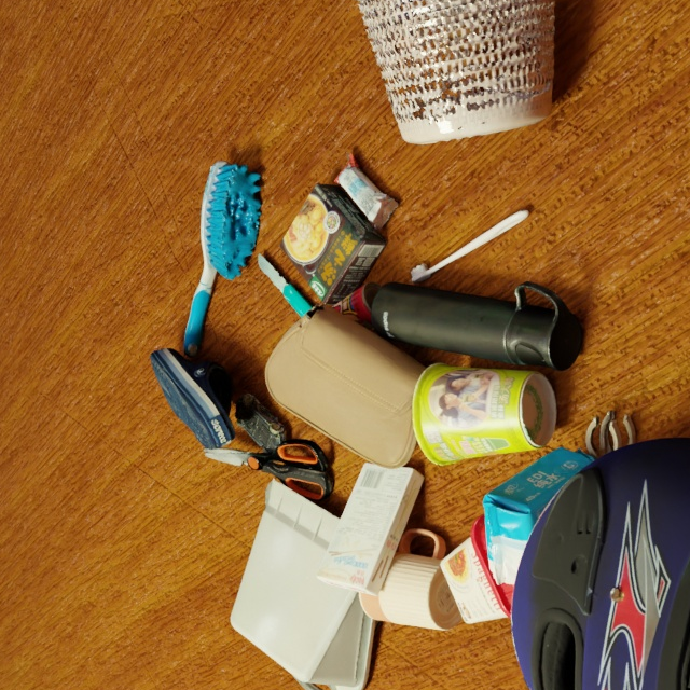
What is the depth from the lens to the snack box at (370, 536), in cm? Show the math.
Edges: (400, 466), (350, 589)
Real span across the line of sight ~ 15.9 cm
Span in pixels = sqrt((400 - 350)**2 + (589 - 466)**2) = 133 px
Focal length ~ 990 px
Distance from the camera = focal length * real span / span in pixels = 990 * 15.9 / 133 = 118.4 cm
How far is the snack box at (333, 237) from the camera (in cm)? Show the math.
Edges: (300, 208), (363, 282)
Real span across the line of sight ~ 12.2 cm
Span in pixels = sqrt((363 - 300)**2 + (282 - 208)**2) = 97 px
Distance from the camera = focal length * real span / span in pixels = 990 * 12.2 / 97 = 124.5 cm
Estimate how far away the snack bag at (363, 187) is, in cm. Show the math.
Edges: (342, 169), (389, 218)
Real span across the line of sight ~ 8.2 cm
Span in pixels = sqrt((389 - 342)**2 + (218 - 169)**2) = 68 px
Distance from the camera = focal length * real span / span in pixels = 990 * 8.2 / 68 = 119.4 cm
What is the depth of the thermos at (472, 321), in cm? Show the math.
Edges: (363, 307), (583, 330)
Real span across the line of sight ~ 23.7 cm
Span in pixels = sqrt((583 - 363)**2 + (330 - 307)**2) = 221 px
Distance from the camera = focal length * real span / span in pixels = 990 * 23.7 / 221 = 106.2 cm
